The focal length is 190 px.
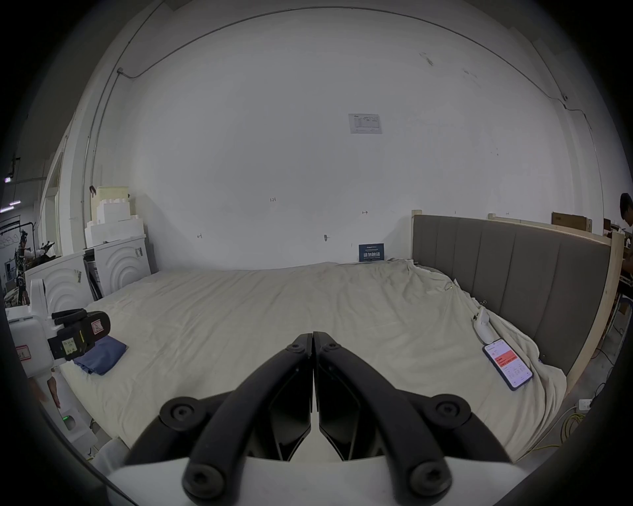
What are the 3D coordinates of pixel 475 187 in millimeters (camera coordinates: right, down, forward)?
(1289, -536, 1098)

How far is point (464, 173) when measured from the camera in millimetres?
1085

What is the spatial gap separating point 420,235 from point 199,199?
156.1 cm

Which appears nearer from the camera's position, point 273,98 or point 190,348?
point 190,348

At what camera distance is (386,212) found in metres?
1.19

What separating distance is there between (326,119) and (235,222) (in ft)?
3.15

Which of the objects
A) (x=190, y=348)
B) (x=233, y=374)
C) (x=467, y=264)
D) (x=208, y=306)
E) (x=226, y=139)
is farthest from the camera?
(x=226, y=139)

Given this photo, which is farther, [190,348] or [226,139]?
[226,139]

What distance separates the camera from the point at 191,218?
1261 mm

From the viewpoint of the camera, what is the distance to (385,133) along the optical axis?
1074 mm

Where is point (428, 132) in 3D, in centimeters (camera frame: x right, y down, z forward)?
(82.6, -90.0, 104.2)

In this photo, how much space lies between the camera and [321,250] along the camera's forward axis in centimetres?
126.5

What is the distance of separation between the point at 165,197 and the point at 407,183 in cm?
193.6

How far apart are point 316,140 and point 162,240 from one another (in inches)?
60.48

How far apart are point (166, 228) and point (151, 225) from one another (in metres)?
0.23

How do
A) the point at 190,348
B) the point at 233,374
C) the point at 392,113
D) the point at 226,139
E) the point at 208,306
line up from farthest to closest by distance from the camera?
the point at 226,139 → the point at 392,113 → the point at 208,306 → the point at 190,348 → the point at 233,374

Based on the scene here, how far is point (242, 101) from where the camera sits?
104.5 cm

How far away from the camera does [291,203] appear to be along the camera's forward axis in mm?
1210

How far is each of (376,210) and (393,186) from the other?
0.682 ft

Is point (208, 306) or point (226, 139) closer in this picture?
point (208, 306)

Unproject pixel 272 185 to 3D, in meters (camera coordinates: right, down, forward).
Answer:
(-0.299, -0.459, 1.189)

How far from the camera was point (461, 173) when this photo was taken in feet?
3.57

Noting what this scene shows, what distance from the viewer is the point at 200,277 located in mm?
1061
